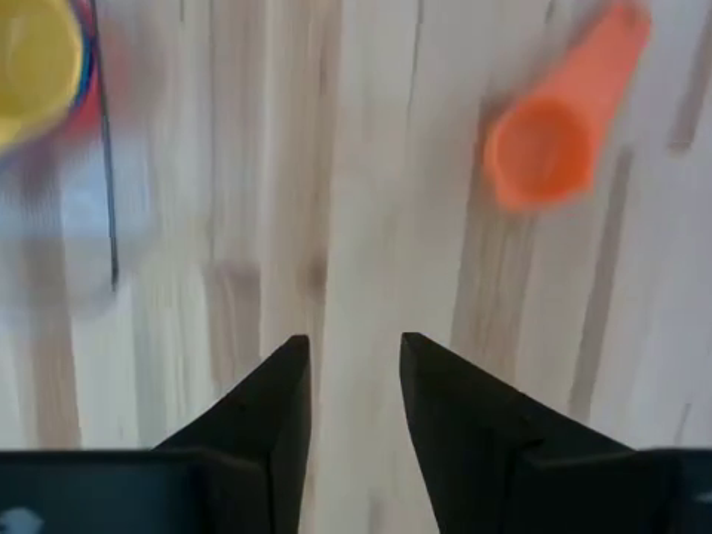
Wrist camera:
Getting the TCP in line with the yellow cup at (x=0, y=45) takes 6.8 inches left and 3.2 inches up.
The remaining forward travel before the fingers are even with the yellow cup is 7.0 inches.
